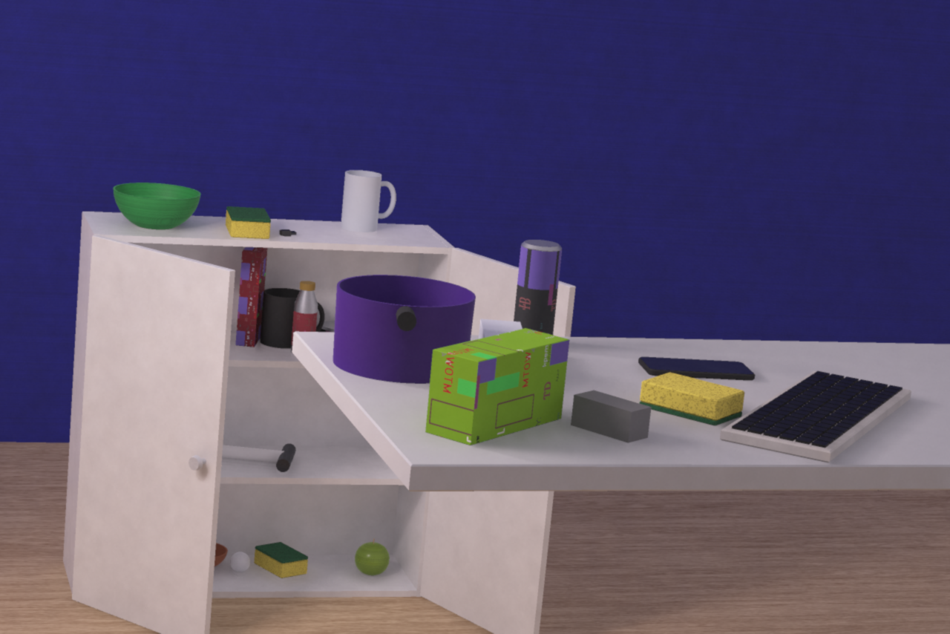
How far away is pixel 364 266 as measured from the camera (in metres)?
4.537

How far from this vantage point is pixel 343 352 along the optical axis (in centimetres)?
273.4

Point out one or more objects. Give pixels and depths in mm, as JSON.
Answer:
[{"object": "keyboard", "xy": [817, 416], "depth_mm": 2668}, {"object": "phone", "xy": [697, 368], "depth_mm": 2879}]

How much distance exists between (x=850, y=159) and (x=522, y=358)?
3.284 metres

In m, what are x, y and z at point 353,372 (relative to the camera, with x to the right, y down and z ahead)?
(-0.146, 0.066, 2.723)

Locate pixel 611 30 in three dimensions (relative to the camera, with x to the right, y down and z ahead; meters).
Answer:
(0.327, -0.682, 5.406)

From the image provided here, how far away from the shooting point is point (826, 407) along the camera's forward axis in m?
2.710

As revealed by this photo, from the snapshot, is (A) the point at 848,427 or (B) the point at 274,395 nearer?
(A) the point at 848,427

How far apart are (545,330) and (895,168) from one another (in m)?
2.945

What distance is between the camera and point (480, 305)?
14.105 feet

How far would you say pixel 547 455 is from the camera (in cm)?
246.3

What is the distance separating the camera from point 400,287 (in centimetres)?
284.6

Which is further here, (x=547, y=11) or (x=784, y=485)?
(x=547, y=11)

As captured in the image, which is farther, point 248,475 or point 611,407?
point 248,475

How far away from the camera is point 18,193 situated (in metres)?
5.129

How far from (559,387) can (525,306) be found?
1.142 feet

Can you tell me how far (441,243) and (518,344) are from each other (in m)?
1.851

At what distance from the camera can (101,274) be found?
415.2cm
